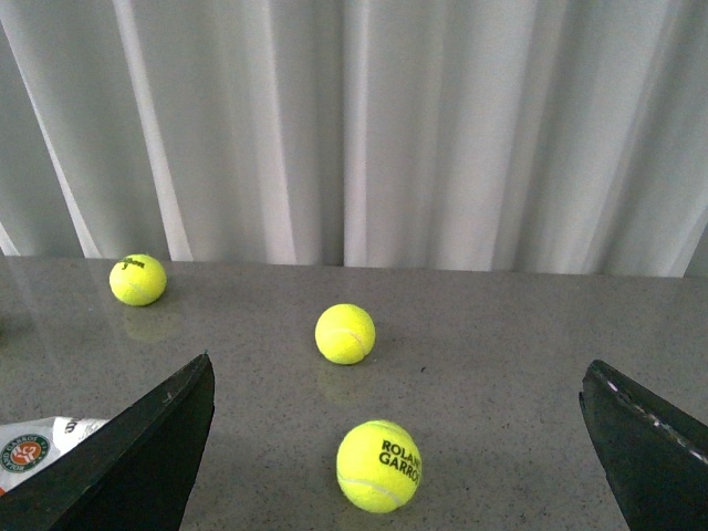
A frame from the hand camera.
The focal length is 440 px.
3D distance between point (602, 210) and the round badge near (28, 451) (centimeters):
72.5
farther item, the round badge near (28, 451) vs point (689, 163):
point (689, 163)
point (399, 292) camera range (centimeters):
64.6
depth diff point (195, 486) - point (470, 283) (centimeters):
-29.6
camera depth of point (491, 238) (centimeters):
67.7
